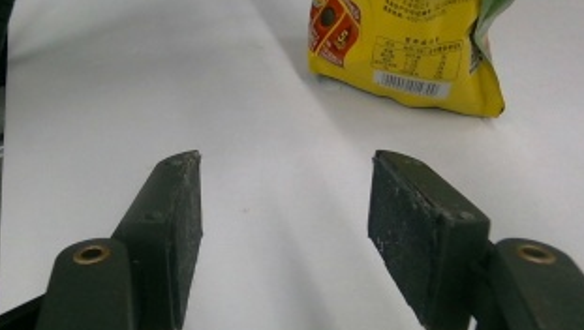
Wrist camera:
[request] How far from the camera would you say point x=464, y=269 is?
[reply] about 0.077 metres
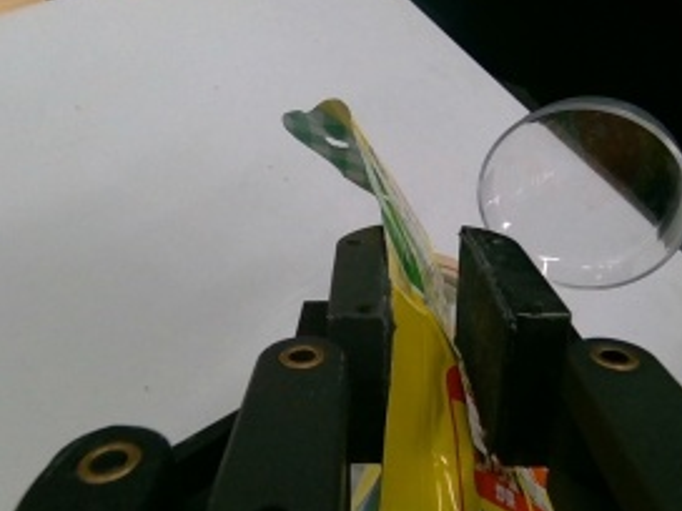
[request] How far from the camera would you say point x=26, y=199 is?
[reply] about 0.285 metres
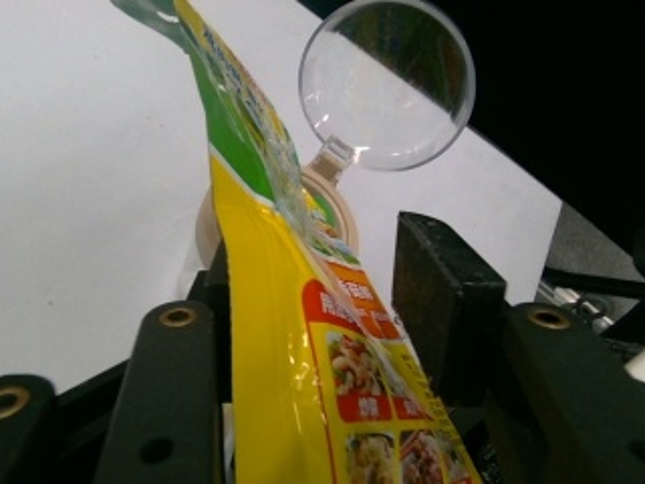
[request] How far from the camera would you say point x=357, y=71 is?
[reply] about 0.204 metres
